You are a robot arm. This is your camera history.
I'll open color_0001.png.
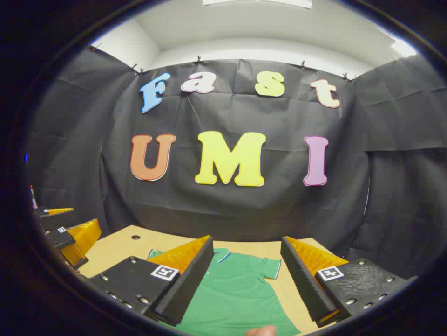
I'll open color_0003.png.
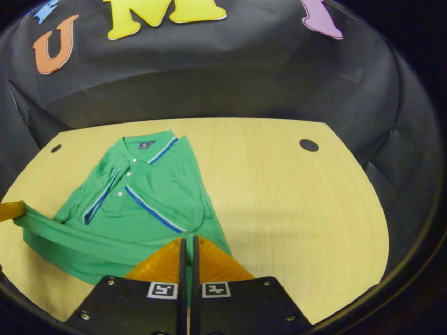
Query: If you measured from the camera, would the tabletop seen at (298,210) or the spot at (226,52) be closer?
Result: The tabletop seen at (298,210).
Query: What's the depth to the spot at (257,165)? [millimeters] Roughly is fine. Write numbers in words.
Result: Three hundred forty-one millimetres.
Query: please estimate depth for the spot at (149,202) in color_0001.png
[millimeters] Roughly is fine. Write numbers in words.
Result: Seven hundred sixty-nine millimetres.
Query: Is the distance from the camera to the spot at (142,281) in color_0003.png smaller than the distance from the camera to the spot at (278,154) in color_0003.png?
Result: Yep.
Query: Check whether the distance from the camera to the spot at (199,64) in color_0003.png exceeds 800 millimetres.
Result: Nope.
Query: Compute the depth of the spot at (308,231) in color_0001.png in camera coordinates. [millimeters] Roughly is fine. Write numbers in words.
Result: Six hundred ninety-two millimetres.
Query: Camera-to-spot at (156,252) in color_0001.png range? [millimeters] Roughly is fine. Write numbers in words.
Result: Five hundred twenty-one millimetres.
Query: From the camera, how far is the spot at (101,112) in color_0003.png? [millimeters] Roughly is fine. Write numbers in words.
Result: Four hundred fifty-five millimetres.
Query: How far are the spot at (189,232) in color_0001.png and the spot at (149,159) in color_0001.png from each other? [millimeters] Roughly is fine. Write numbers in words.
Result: Five hundred fourteen millimetres.
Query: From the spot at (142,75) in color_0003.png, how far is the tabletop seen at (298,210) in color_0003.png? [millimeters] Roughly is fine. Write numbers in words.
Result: Five hundred thirty-two millimetres.
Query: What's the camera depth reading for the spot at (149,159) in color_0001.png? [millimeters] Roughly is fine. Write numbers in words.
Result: Eight hundred three millimetres.
